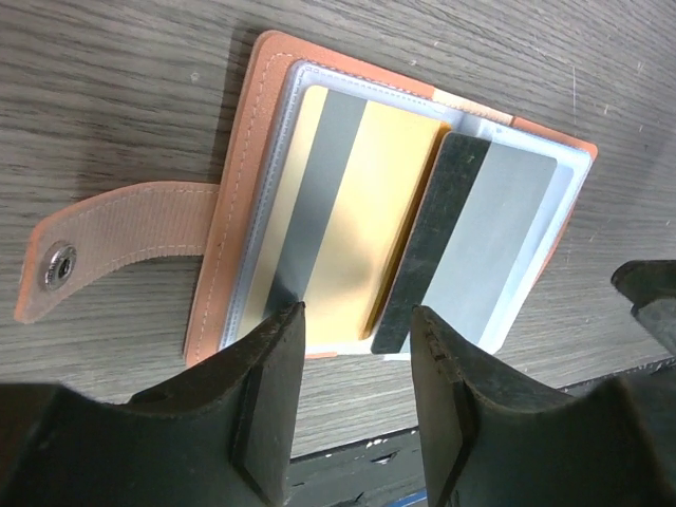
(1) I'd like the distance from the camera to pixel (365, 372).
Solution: 19.7 cm.
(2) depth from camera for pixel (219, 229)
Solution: 12.7 cm.
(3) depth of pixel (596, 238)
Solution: 23.7 cm.
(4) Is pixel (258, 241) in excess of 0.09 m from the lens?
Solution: Yes.
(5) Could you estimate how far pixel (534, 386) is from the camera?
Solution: 7.6 cm.
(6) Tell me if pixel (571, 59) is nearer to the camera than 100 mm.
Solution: No.
